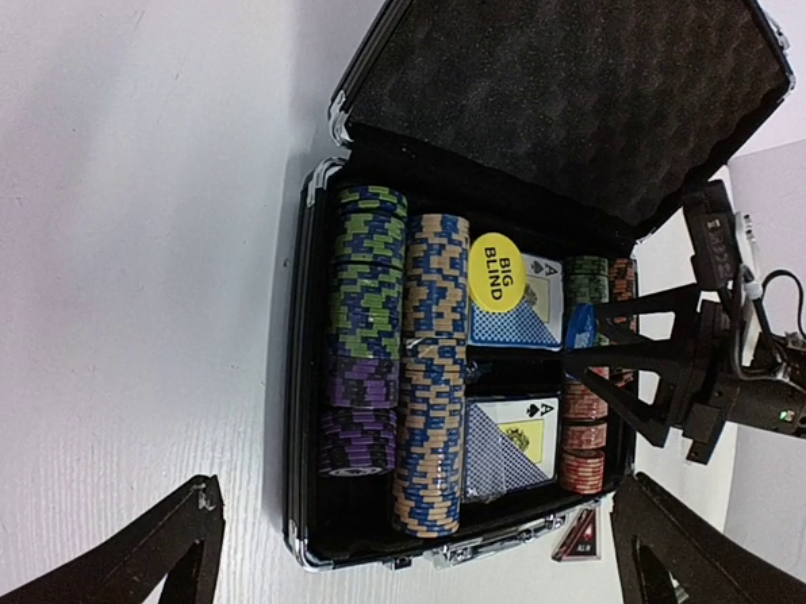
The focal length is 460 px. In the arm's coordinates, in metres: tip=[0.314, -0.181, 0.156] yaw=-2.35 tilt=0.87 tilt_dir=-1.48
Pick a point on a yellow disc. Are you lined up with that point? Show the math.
Yellow disc: at (496, 272)
Where the gripper would land if lowered straight down: (236, 420)
Error right in the picture ≈ 0.143 m
Error up in the picture ≈ 0.087 m
Picture right, in the arm's axes = (cos(yaw), sin(yaw)) = (cos(-2.35), sin(-2.35)) = (-0.703, -0.711)
Picture up, in the arm's axes = (-sin(yaw), cos(yaw)) = (0.711, -0.703)
Move = error right · picture right + error up · picture up = 0.143 · (-0.703, -0.711) + 0.087 · (0.711, -0.703) = (-0.039, -0.163) m
Target = tip + move = (0.314, -0.181) + (-0.039, -0.163) = (0.275, -0.344) m
Length of the move = √((-0.039)² + (-0.163)²) = 0.168 m
Lined up (within 0.02 m)? 0.168 ≥ 0.02, so no
